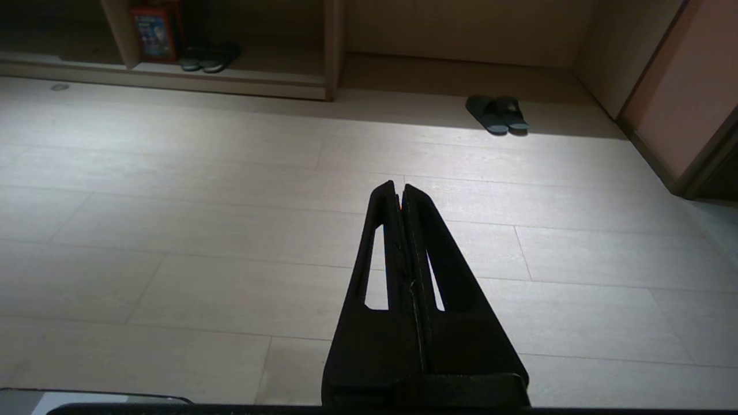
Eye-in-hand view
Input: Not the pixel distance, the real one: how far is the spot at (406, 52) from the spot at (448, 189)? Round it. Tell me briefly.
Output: ~103 centimeters
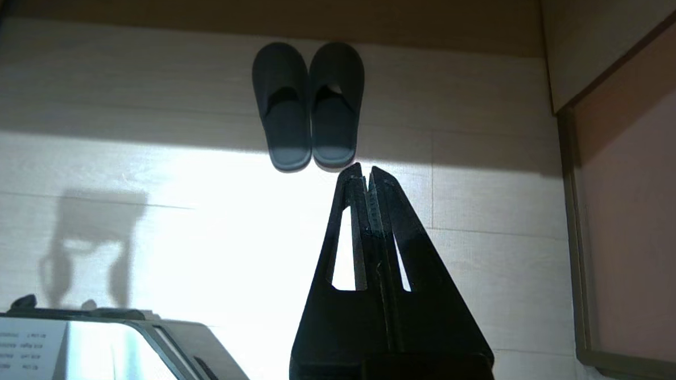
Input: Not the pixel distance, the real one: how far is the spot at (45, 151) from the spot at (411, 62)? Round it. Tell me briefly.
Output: ~74 centimeters
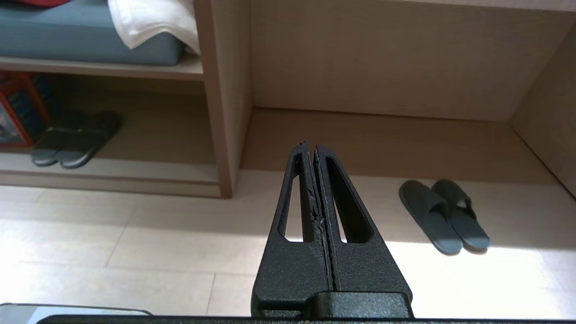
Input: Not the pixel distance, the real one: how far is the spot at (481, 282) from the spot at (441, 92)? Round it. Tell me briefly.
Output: ~78 centimeters
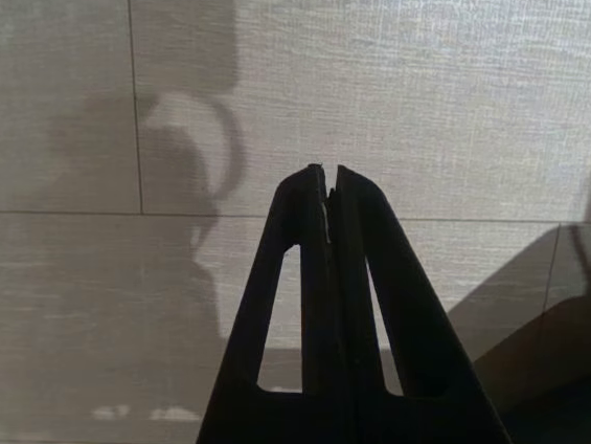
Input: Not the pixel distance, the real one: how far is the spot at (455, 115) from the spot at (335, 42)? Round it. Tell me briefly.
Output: ~9 centimeters
